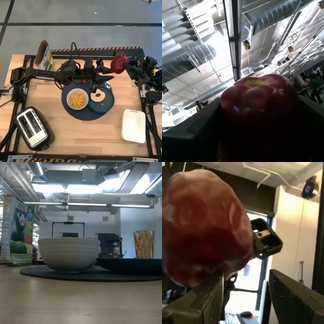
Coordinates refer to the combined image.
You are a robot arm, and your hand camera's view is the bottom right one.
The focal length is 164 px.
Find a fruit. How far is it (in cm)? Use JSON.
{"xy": [202, 232], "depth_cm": 9.1}
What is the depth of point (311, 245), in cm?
350.1
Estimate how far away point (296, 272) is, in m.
3.354
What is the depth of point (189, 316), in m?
0.046
